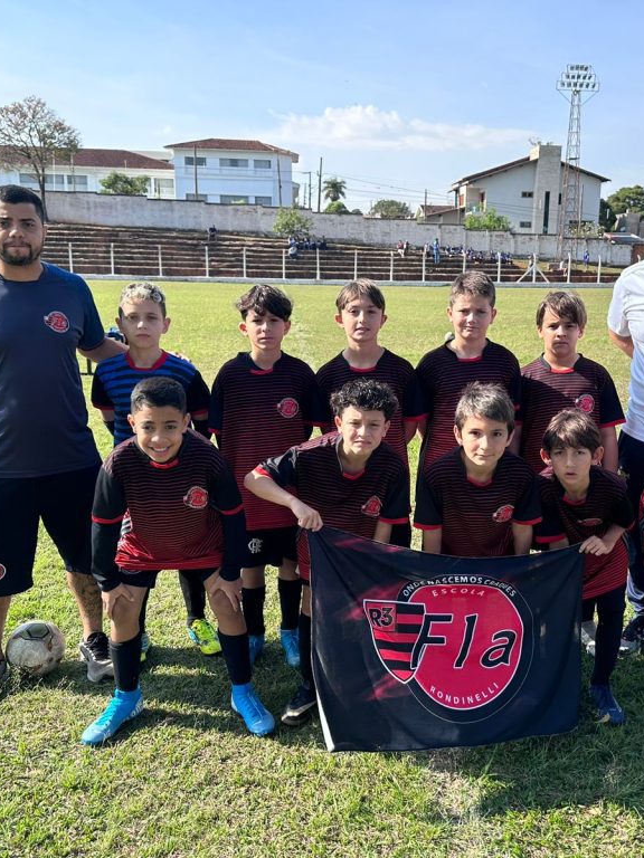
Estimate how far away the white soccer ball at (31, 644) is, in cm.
368.0
